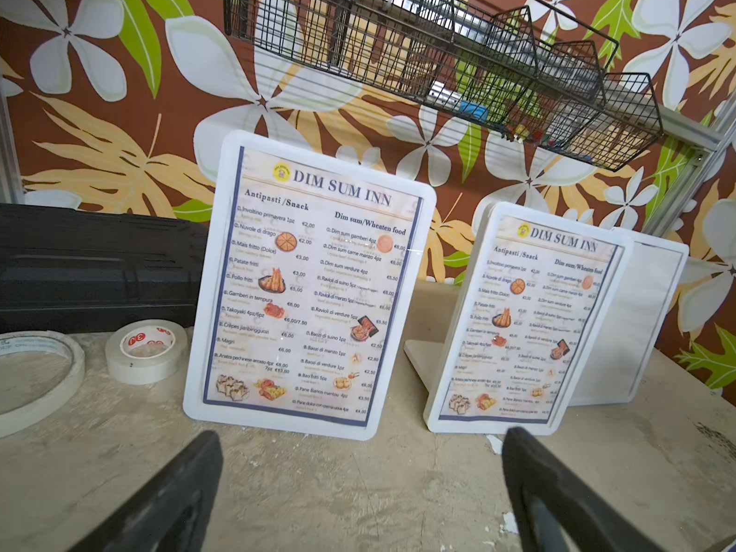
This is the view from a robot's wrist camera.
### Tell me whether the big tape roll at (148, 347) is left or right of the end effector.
Left.

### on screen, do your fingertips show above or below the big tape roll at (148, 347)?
Below.

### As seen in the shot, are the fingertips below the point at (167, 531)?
No.

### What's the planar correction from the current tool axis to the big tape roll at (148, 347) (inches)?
8.4 inches left; 4.5 inches down.

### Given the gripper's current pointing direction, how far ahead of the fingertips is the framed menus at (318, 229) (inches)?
6.9 inches.

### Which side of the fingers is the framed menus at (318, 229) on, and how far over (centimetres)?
3.7 centimetres left.

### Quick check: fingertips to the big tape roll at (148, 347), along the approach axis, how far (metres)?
0.179 metres.

